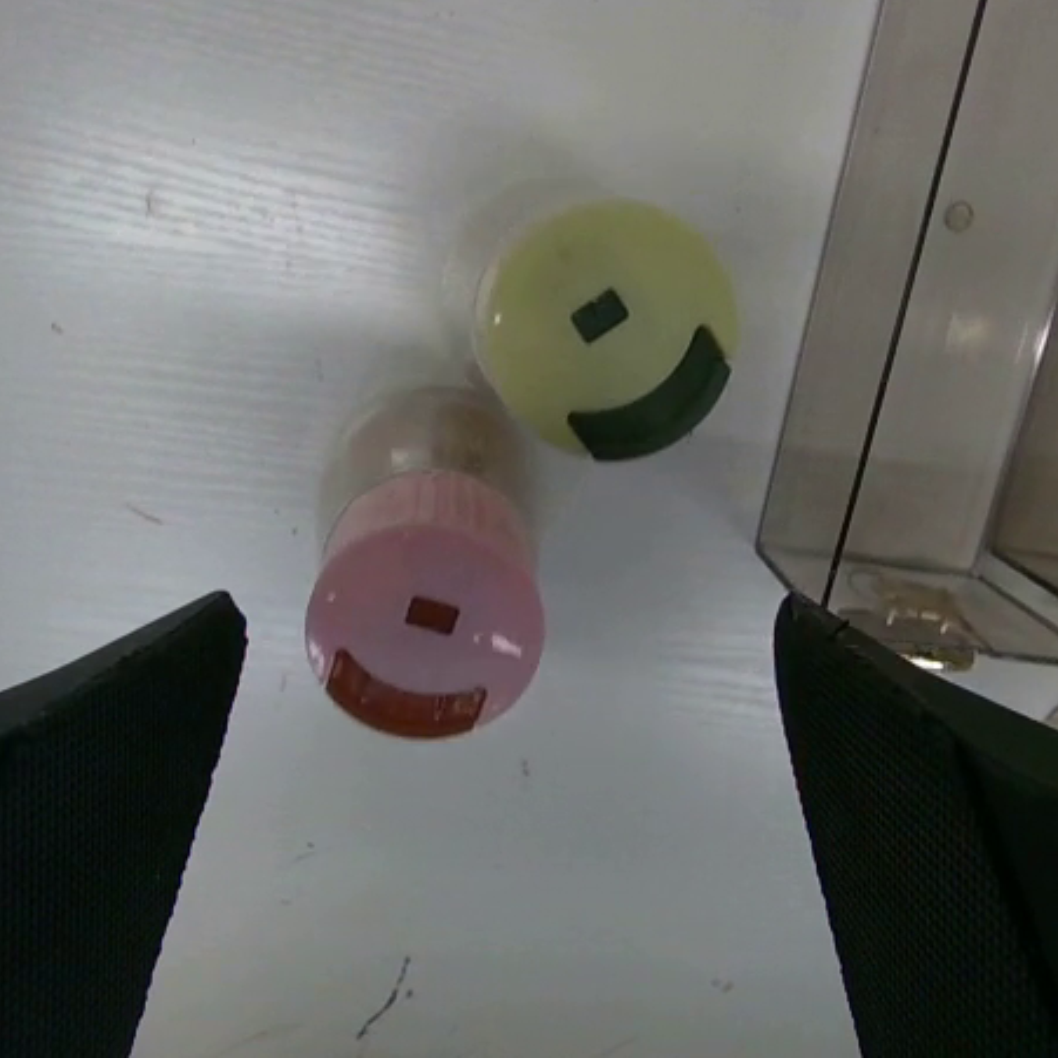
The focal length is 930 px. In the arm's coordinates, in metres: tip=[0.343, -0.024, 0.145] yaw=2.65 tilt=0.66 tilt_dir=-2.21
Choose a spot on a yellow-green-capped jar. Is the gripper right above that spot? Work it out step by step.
Yellow-green-capped jar: pixel (606, 324)
Spot straight below the gripper: (493, 560)
Error right in the picture ≈ 0.020 m
Error up in the picture ≈ 0.044 m
Picture right, in the arm's axes = (cos(yaw), sin(yaw)) = (cos(2.65), sin(2.65)) = (-0.882, 0.472)
Picture up, in the arm's axes = (-sin(yaw), cos(yaw)) = (-0.472, -0.882)
Move = error right × picture right + error up × picture up = 0.020 × (-0.882, 0.472) + 0.044 × (-0.472, -0.882) = (-0.038, -0.029) m
Target = tip + move = (0.343, -0.024) + (-0.038, -0.029) = (0.305, -0.053) m
Length of the move = √((-0.038)² + (-0.029)²) = 0.048 m
Lined up (within 0.02 m)? 0.048 ≥ 0.02, so no
